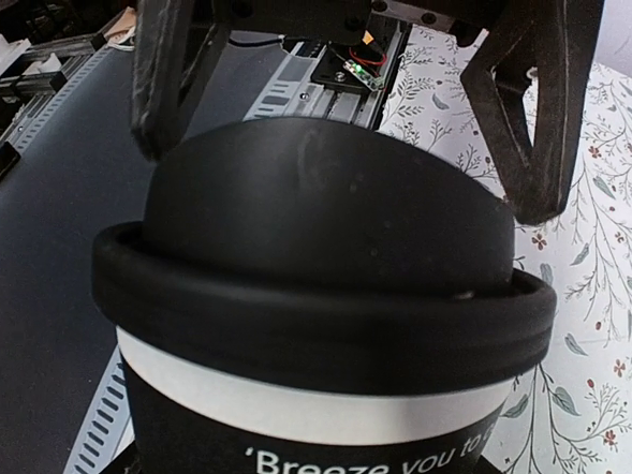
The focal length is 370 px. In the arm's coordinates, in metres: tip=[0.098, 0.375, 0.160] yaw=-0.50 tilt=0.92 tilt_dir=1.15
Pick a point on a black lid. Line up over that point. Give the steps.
Black lid: pixel (306, 252)
Spot straight below the gripper: (295, 441)
Error right in the picture ~ 0.009 m
Error up in the picture ~ 0.023 m
Picture right, in the arm's axes = (cos(yaw), sin(yaw)) = (cos(-0.50), sin(-0.50)) = (0.878, -0.479)
Picture up, in the arm's axes = (-sin(yaw), cos(yaw)) = (0.479, 0.878)
Move = error right * picture right + error up * picture up = 0.009 * (0.878, -0.479) + 0.023 * (0.479, 0.878) = (0.019, 0.016) m
Goal = tip + move = (0.098, 0.375) + (0.019, 0.016) = (0.117, 0.391) m
Distance to move = sqrt(0.019**2 + 0.016**2) = 0.025 m
Already lined up (within 0.02 m)? 0.025 >= 0.02, so no
